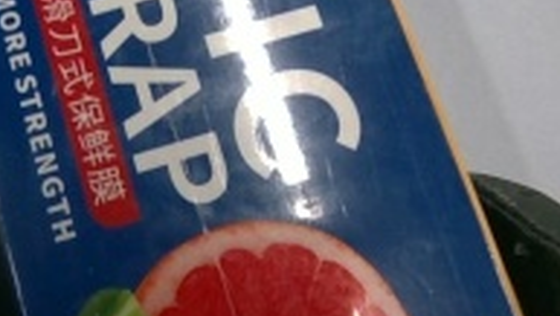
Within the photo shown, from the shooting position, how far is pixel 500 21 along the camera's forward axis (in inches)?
5.37

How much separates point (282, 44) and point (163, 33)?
14mm

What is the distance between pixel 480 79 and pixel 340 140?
7.0 centimetres

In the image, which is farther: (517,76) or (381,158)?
(517,76)

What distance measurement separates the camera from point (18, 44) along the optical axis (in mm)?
71

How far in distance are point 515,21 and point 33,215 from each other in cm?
10.8

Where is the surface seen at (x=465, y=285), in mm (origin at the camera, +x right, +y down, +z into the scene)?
(20, 14, 69)

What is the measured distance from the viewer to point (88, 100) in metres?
0.071

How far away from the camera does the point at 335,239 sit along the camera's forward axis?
70mm

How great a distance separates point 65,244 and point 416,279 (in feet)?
0.126

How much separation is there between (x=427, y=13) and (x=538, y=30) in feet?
0.073

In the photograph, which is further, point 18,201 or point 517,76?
point 517,76

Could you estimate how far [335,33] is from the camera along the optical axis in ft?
0.248

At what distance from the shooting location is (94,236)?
0.067 meters

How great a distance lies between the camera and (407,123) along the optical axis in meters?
0.074

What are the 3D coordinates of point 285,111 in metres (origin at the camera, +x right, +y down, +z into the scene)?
(0.000, -0.005, 0.073)

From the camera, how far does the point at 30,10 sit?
73 mm

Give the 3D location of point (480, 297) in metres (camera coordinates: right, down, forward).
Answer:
(0.021, 0.015, 0.069)

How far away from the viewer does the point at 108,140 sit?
7.0 cm

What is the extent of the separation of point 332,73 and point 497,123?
2.66 inches
